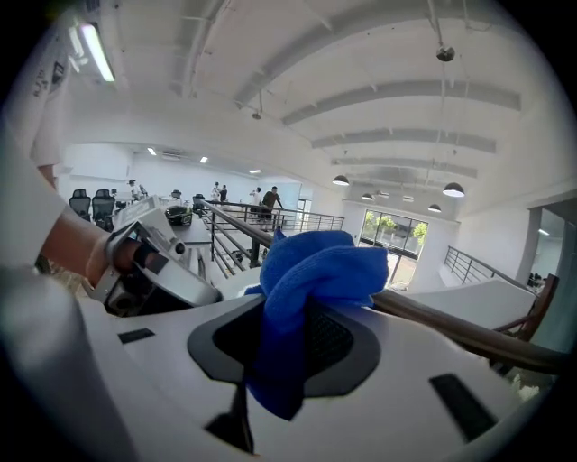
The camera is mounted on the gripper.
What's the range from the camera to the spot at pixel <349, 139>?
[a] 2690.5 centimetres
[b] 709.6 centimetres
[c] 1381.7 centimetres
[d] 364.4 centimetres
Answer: [d]
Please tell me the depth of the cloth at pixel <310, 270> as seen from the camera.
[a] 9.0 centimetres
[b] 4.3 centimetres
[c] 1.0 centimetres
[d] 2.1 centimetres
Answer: [a]
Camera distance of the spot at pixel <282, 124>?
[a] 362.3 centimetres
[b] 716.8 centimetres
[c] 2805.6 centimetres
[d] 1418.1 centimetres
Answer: [a]
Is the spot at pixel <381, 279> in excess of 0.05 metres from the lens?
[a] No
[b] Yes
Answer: [b]
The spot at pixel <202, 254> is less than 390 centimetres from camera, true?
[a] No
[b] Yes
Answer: [b]
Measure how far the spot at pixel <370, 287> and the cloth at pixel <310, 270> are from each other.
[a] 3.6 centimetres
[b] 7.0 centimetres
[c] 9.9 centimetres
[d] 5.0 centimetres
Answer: [d]
